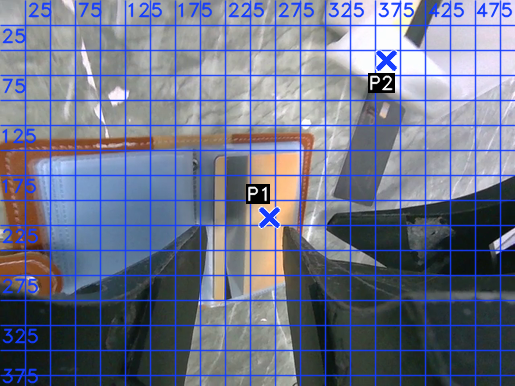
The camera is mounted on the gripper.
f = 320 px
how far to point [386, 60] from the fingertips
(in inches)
It measures 4.6 inches.

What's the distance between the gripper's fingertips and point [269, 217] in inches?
Approximately 1.7 inches.

